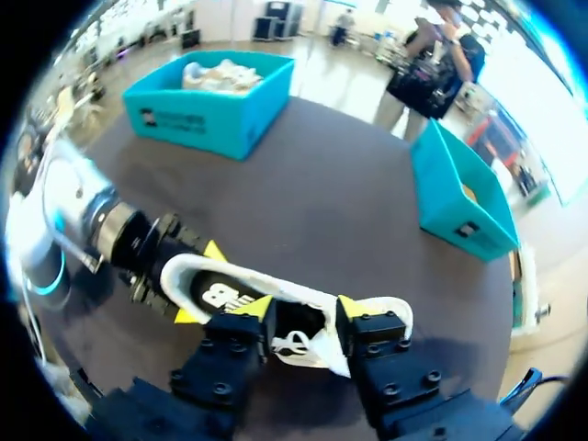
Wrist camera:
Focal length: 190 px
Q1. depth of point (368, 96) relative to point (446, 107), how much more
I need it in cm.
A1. Approximately 82.6 cm

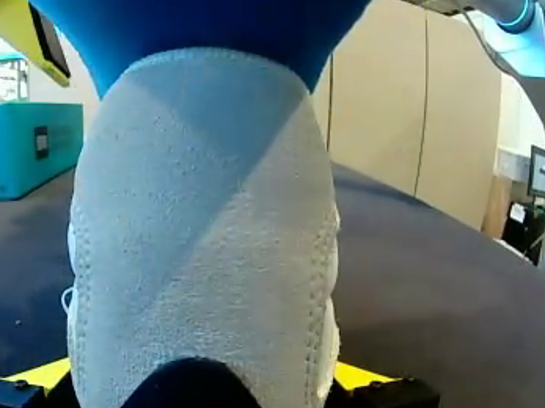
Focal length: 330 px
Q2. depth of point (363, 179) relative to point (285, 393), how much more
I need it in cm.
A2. Approximately 60.9 cm

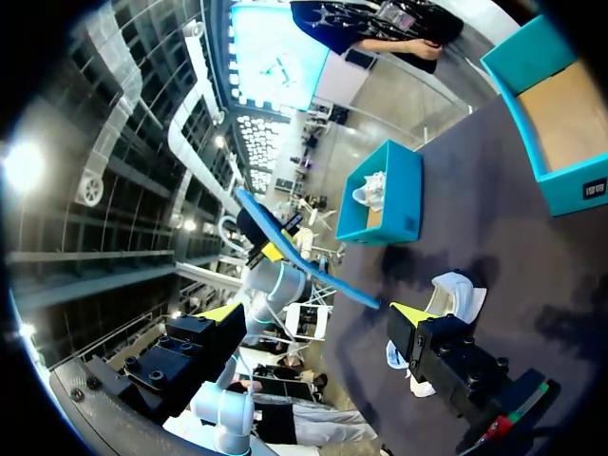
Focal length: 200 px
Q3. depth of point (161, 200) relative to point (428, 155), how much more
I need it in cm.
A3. Approximately 366.5 cm

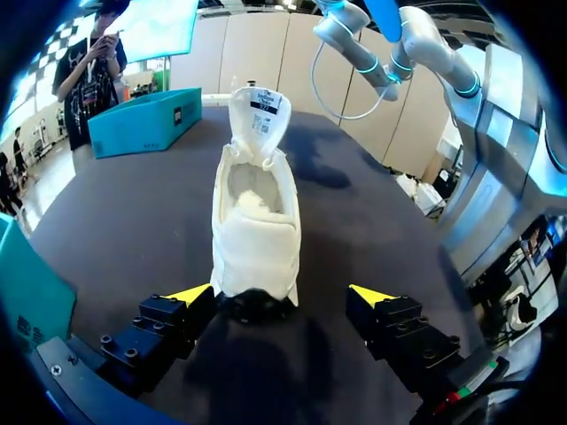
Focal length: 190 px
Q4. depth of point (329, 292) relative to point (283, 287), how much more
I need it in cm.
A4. Approximately 8.2 cm

